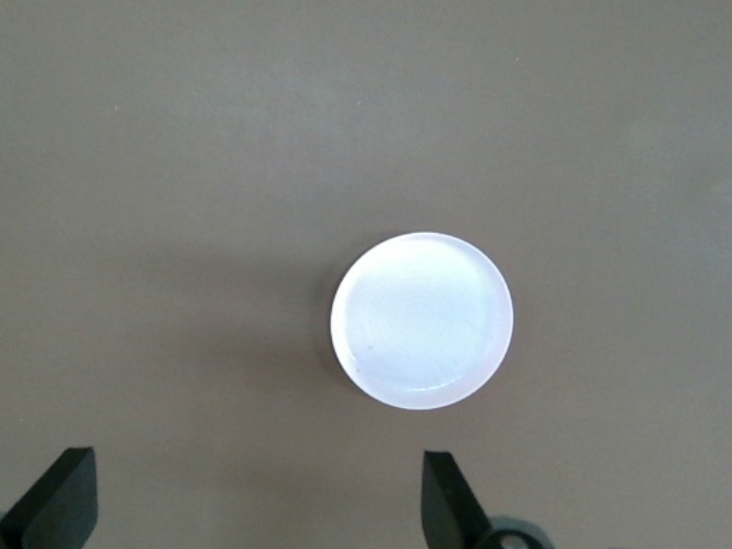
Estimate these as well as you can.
1. gripper to the white plate at (x=420, y=321): go left or go right?
right
2. what's the forward distance to the white plate at (x=420, y=321) from the fingertips along the gripper's axis
40.9 cm
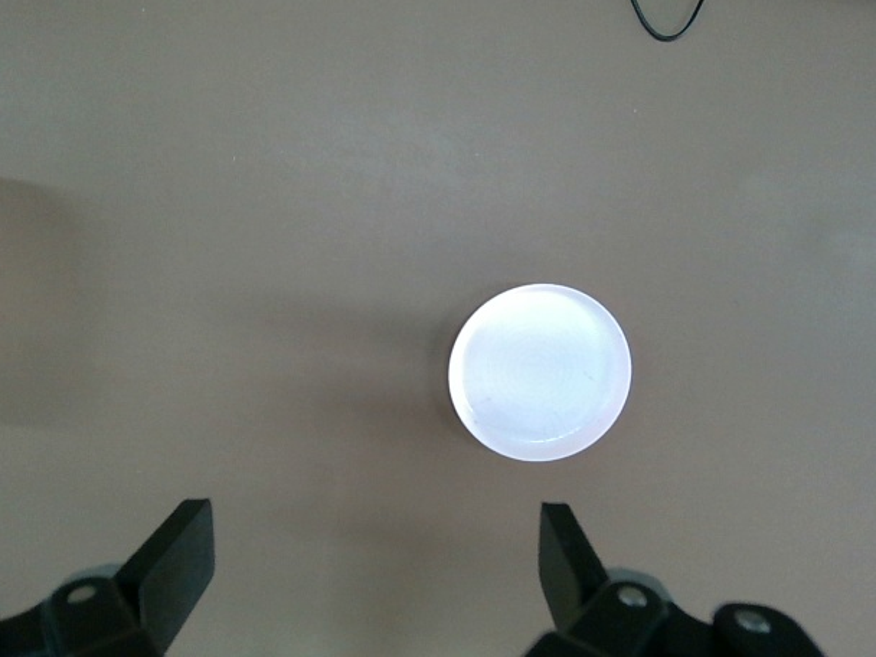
3. gripper to the white plate at (x=541, y=365): go left or go right?
right
4. what's the forward distance to the white plate at (x=541, y=365) from the fingertips along the gripper's axis
40.9 cm
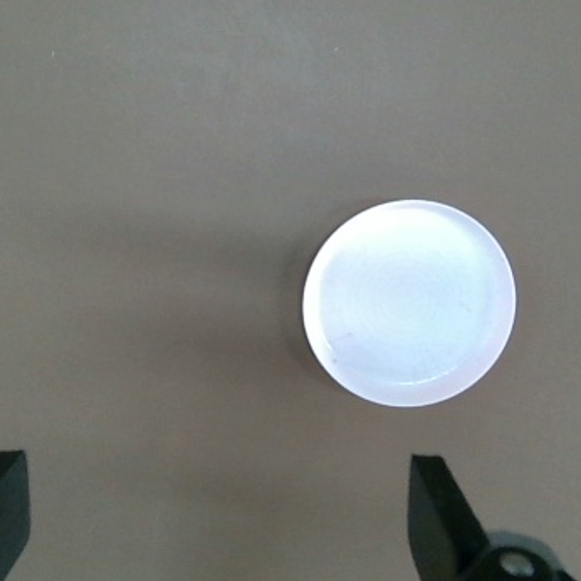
5. gripper to the white plate at (x=410, y=298): go left or go right?
right
6. what's the forward distance to the white plate at (x=410, y=298) from the fingertips along the gripper's axis
40.9 cm
